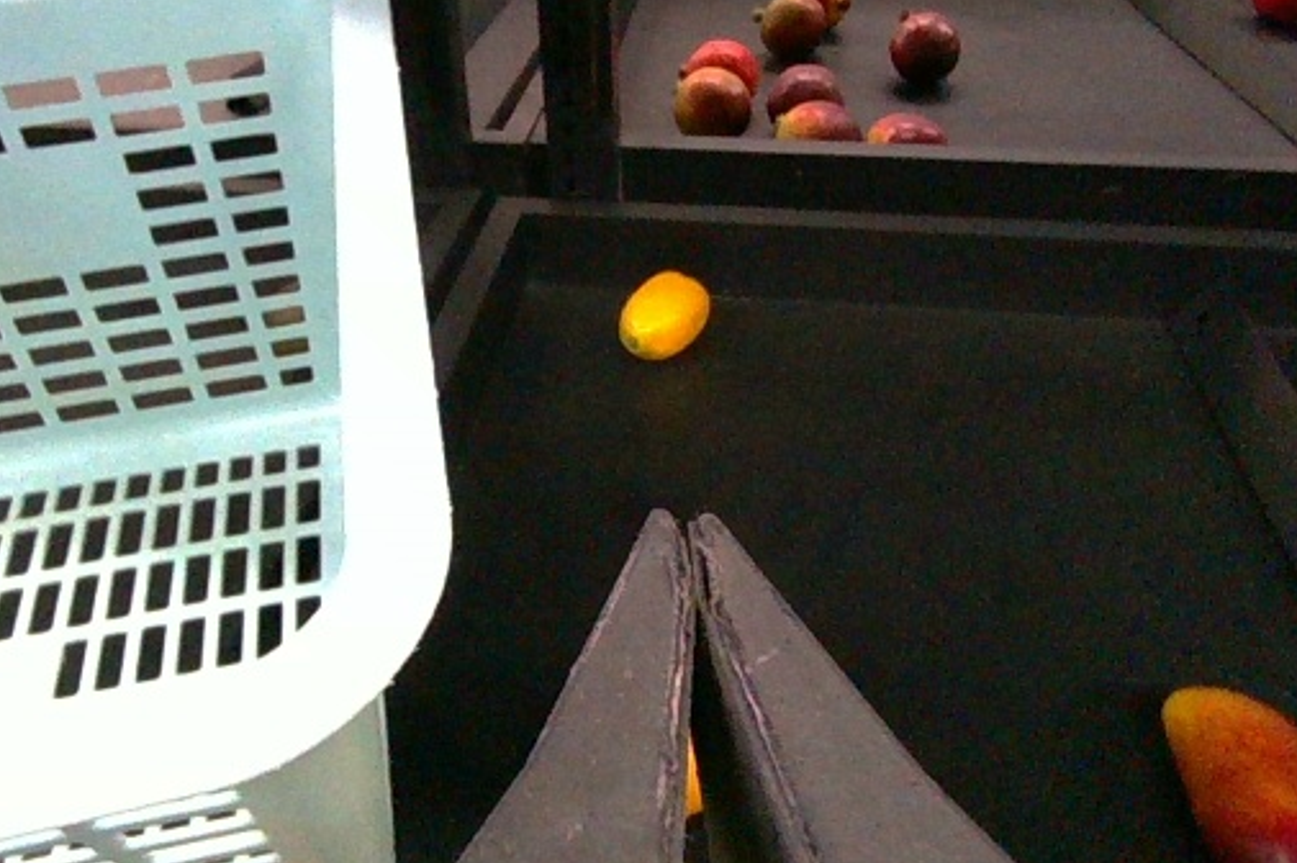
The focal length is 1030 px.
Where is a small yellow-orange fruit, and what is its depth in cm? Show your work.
Position in the image: (663, 314)
Opposite edges: (636, 288), (690, 342)
Apparent span = √((690 - 636)² + (342 - 288)²) = 76 px
True span ≈ 6.1 cm
Distance = focal length × true span / apparent span = 1030 × 6.1 / 76 = 82.7 cm
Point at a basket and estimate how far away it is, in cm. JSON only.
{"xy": [86, 412], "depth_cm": 42.5}
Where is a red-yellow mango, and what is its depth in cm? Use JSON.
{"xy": [1280, 810], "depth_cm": 44.8}
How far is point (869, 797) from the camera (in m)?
0.065
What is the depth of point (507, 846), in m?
0.061
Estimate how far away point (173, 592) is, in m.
0.376
